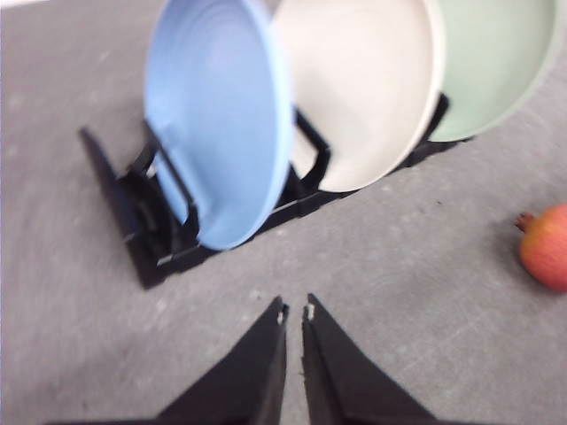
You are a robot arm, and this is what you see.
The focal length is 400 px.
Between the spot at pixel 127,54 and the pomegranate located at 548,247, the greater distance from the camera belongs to the spot at pixel 127,54.
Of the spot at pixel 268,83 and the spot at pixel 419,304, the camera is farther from the spot at pixel 419,304.
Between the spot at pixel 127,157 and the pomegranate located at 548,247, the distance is 414mm.
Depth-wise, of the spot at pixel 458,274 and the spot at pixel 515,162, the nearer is the spot at pixel 458,274.
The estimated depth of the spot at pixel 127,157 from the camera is 426mm.
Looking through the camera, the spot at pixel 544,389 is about 327mm away.
